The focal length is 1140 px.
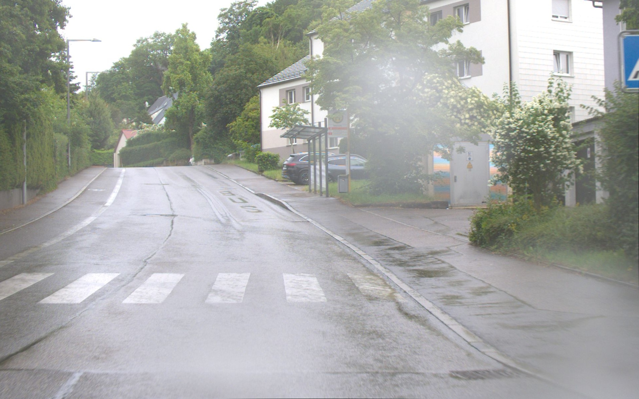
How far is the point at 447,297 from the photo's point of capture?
13993mm

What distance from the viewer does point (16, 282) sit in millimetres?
15912

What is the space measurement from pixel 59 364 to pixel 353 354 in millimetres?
2479

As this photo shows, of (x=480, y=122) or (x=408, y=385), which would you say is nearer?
(x=408, y=385)

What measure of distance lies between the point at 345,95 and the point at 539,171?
71.4ft

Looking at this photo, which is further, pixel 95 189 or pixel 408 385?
pixel 95 189

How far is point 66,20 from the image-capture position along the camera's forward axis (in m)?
41.4

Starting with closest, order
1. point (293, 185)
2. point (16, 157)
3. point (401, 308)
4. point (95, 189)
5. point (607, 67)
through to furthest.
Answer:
point (401, 308) < point (16, 157) < point (95, 189) < point (293, 185) < point (607, 67)

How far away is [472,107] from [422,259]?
27.8m

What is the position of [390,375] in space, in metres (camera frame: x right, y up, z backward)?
(0.56, -1.39, -8.85)

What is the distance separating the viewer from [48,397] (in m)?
7.97

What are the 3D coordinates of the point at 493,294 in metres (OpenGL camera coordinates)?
(2.23, -1.24, -14.45)

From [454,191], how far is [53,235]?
67.1ft

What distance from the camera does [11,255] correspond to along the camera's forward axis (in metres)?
20.4

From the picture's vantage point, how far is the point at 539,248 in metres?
18.5

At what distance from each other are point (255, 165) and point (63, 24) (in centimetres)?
3821

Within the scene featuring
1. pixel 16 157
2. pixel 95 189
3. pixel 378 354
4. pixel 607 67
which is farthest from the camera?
pixel 607 67

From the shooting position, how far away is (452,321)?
39.5ft

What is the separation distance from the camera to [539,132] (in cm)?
1898

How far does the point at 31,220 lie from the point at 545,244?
1586 cm

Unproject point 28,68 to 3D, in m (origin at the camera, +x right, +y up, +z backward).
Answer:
(-7.90, 3.45, -31.19)

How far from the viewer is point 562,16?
56515 millimetres

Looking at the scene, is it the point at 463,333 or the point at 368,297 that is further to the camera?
the point at 368,297
